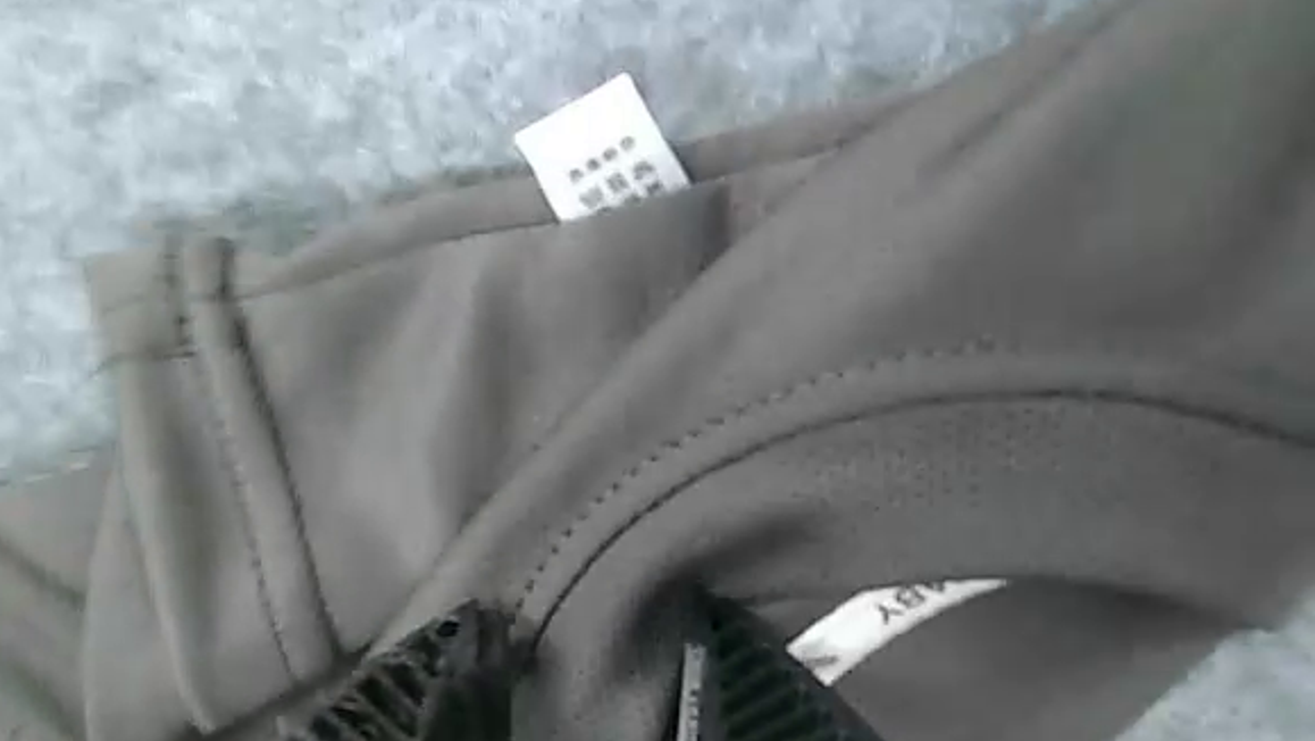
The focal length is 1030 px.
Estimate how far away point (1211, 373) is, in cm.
11.9
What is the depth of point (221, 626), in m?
0.15
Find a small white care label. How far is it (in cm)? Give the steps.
Pixel: (600, 151)
Opposite edges: (544, 192), (657, 128)
Span in the image = √((657 - 544)² + (192 - 128)²) = 130 px
Real span ≈ 1.6 cm
Distance = focal length × real span / span in the image = 1030 × 1.6 / 130 = 12.7 cm
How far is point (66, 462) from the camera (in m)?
0.17
